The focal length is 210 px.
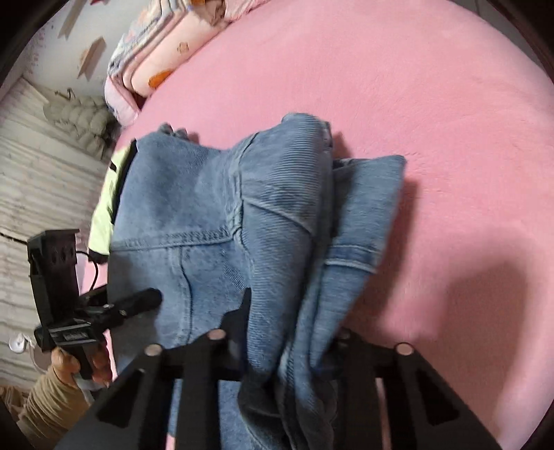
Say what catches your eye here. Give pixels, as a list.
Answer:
- pale green garment (104, 208)
- tan sleeve (48, 402)
- grey padded coat (83, 121)
- cable (97, 270)
- jeans (215, 208)

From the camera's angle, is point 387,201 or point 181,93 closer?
point 387,201

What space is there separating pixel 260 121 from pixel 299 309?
191 mm

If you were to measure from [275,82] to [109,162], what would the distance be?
2.402 m

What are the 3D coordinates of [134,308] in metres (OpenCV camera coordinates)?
(-0.116, 0.056, 0.137)

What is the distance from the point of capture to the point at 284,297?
0.258 feet

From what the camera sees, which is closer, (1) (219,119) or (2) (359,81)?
(2) (359,81)

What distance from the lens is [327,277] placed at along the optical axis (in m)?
0.083

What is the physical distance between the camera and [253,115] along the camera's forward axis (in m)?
0.207

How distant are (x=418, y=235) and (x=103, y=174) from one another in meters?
2.519

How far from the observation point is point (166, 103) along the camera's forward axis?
53.3 centimetres

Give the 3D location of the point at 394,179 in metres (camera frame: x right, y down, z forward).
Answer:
(0.051, -0.026, 0.082)

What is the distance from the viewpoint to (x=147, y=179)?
164 millimetres

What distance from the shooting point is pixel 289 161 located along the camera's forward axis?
85 mm

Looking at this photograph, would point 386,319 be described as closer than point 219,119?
Yes

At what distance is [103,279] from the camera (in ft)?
1.426

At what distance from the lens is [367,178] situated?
0.092m

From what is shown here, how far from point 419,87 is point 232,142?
0.193 m
